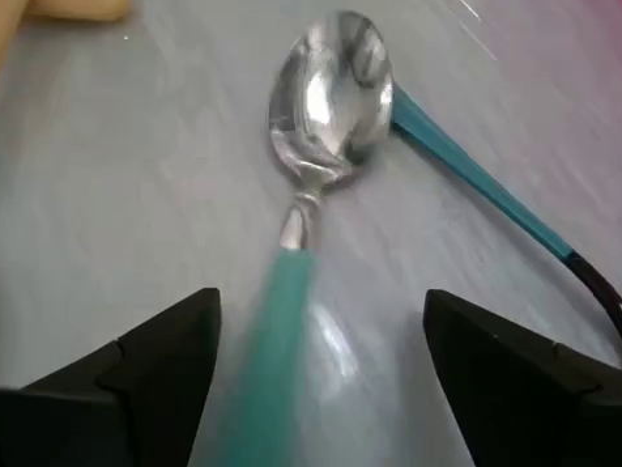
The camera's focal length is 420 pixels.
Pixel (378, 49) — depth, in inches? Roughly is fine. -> 5 inches
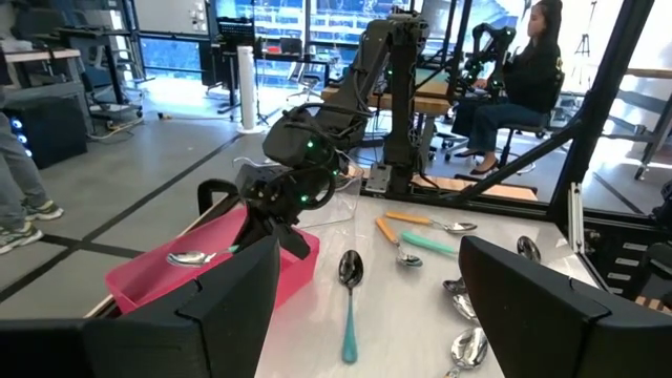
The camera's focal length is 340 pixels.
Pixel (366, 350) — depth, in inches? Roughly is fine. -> 17 inches
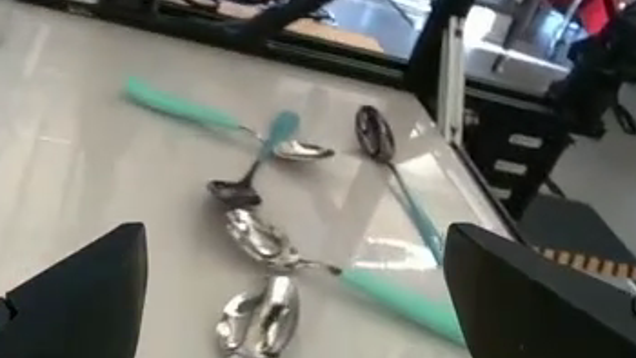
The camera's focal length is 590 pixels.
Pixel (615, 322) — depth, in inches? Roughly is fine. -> 3 inches
